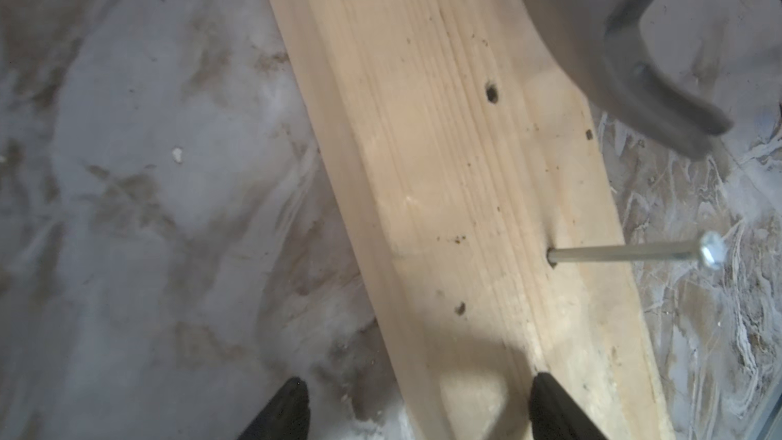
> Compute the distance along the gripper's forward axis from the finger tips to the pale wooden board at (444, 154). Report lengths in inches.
0.9 inches
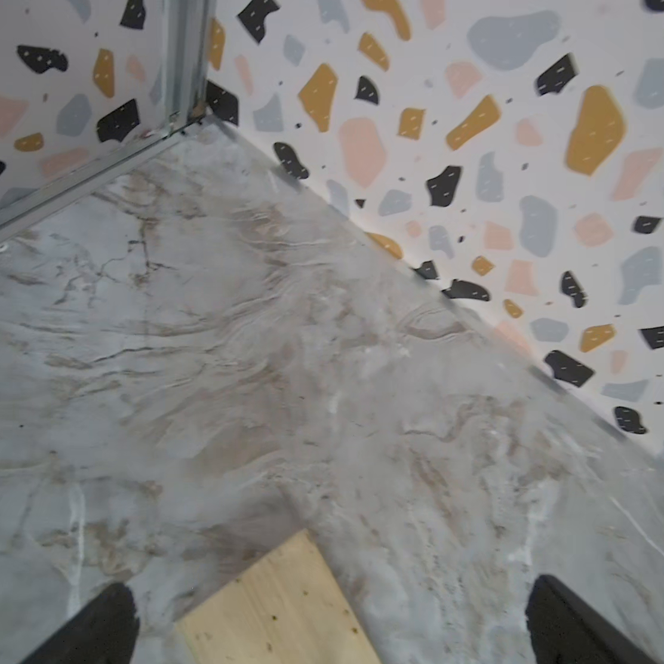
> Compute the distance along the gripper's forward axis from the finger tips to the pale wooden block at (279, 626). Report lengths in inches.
2.8 inches
